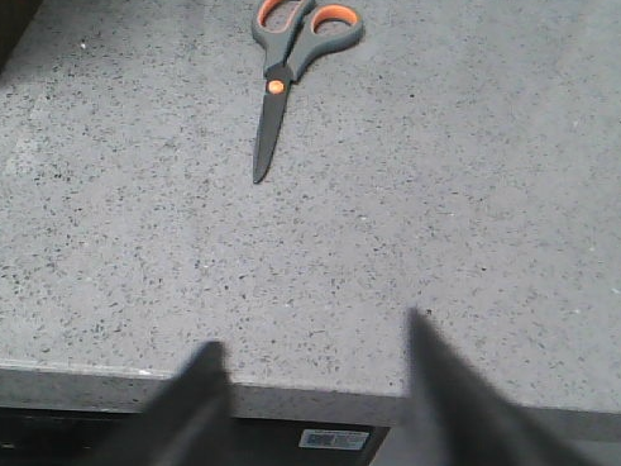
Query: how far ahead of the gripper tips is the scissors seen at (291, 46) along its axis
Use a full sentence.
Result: The fingertips would draw even with the scissors seen at (291, 46) after a forward move of 35.5 centimeters.
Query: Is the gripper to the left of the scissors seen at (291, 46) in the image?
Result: No.
